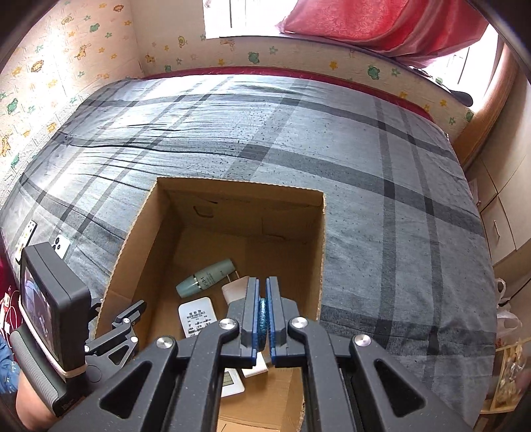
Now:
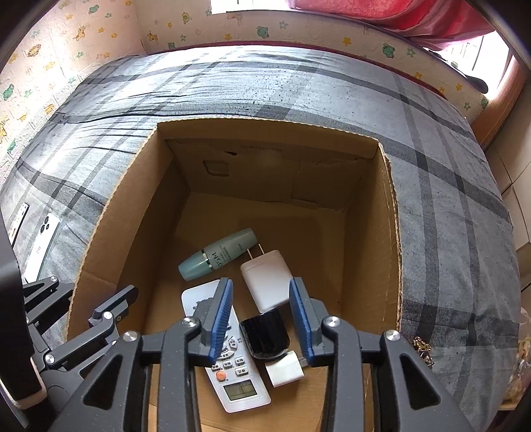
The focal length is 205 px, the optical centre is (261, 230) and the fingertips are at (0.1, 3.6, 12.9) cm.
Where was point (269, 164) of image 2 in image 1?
[243, 210]
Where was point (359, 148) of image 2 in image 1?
[308, 199]
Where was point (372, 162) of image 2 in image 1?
[320, 208]
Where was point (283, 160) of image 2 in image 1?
[253, 206]
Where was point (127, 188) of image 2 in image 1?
[139, 229]
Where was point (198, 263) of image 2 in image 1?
[191, 284]
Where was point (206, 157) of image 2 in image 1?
[196, 204]
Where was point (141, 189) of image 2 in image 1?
[148, 230]
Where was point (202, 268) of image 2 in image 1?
[194, 288]
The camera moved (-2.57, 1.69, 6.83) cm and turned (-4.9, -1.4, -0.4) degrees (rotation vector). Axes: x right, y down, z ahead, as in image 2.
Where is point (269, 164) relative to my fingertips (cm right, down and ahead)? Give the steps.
Match in image 1: (243, 210)
Lens distortion: too large to triangulate
Depth ≈ 19.9 cm
Right of the camera ≈ 0.8 cm
Down from the camera ≈ -6.6 cm
Offset = (right, down, depth) - fingertips = (0.8, -6.6, 19.9) - (0.1, 3.6, 12.9) = (0.7, -10.2, 7.0) cm
Between the fingers? no
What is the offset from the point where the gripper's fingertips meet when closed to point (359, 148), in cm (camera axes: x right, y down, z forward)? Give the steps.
Match in image 1: (308, 199)
Lens distortion: too large to triangulate
Depth ≈ 15.2 cm
Right of the camera ≈ 8.4 cm
Down from the camera ≈ -7.1 cm
Offset = (right, down, depth) - fingertips = (8.4, -7.1, 15.2) - (0.1, 3.6, 12.9) = (8.3, -10.7, 2.3) cm
Between the fingers? no
